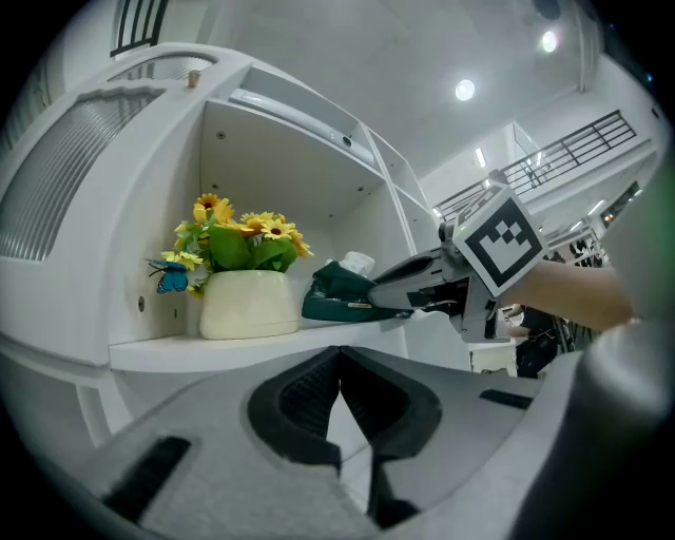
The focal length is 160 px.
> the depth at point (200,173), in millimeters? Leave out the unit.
230
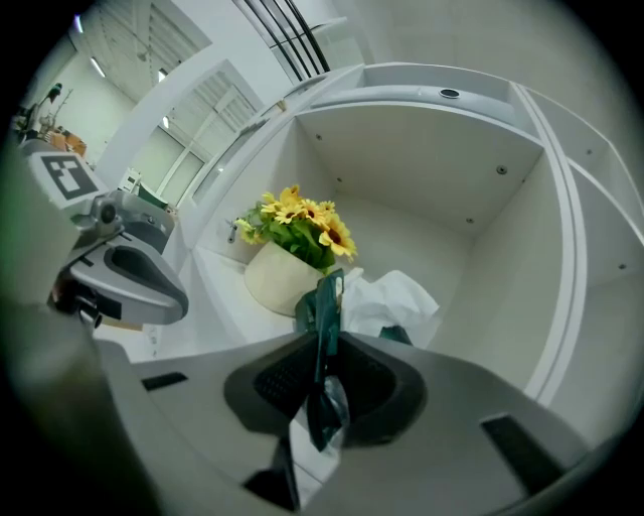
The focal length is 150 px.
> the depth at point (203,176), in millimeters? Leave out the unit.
333
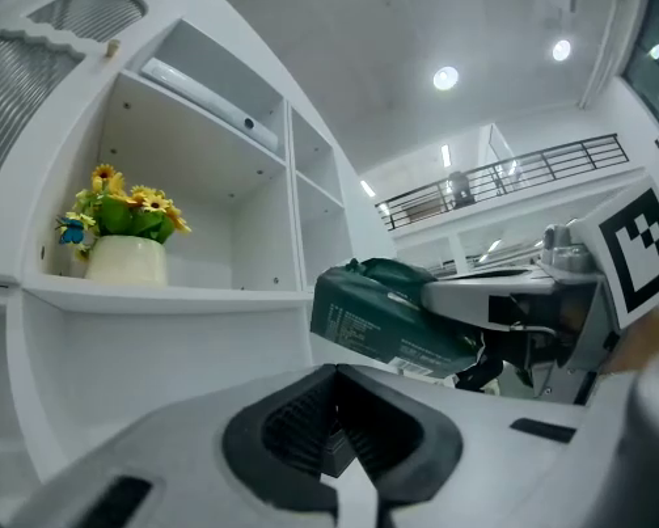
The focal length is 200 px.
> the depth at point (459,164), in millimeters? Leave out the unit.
4137
